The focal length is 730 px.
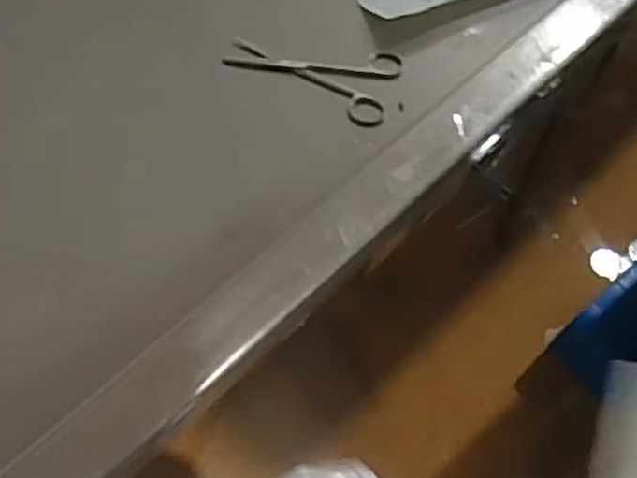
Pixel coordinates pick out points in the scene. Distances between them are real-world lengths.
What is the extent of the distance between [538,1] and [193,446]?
957mm

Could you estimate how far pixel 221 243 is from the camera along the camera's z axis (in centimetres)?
46.8

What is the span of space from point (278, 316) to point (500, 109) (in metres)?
0.213

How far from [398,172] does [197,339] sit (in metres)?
0.162

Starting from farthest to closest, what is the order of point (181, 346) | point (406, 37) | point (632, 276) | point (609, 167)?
point (609, 167), point (632, 276), point (406, 37), point (181, 346)

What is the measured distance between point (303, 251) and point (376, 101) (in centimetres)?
15.8

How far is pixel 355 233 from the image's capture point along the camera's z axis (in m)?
0.443

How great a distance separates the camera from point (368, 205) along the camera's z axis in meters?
0.452

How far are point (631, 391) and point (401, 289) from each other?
1.196 metres

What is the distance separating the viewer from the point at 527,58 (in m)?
0.517

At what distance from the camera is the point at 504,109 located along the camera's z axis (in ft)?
1.635

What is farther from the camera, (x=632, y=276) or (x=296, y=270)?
(x=632, y=276)

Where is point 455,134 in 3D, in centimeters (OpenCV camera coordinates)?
(9.0, -6.9, 47.6)

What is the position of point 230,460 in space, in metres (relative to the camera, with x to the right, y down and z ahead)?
(-0.152, 0.383, 1.271)

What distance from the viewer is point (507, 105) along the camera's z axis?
49.9 cm

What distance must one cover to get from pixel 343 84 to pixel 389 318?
0.904m

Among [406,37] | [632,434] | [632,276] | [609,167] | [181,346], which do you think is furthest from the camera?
[609,167]

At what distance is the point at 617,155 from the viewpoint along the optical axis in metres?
1.625

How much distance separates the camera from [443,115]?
1.578 ft

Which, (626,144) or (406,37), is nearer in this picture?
(406,37)

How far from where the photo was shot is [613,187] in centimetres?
164.9

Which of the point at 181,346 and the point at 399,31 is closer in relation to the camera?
the point at 181,346

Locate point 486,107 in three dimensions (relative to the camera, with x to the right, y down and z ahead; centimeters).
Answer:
(11.5, -9.0, 49.5)
